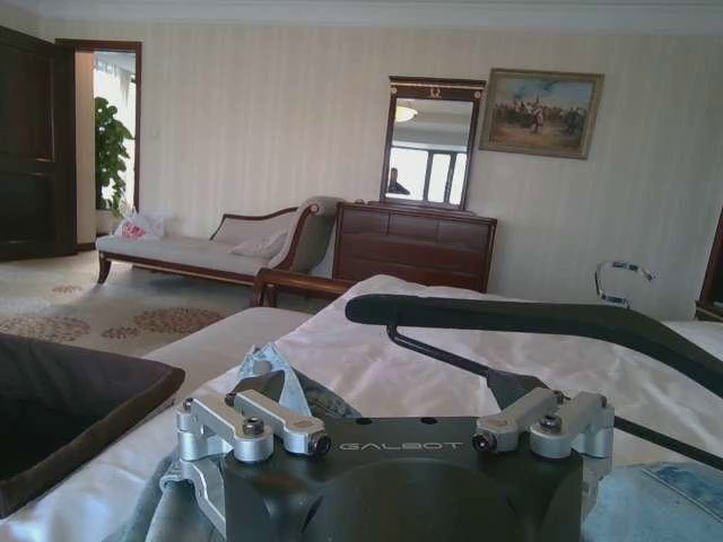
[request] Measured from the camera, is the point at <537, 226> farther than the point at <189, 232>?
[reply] no
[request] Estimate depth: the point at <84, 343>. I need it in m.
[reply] 2.3 m
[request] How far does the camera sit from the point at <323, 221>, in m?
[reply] 3.3 m
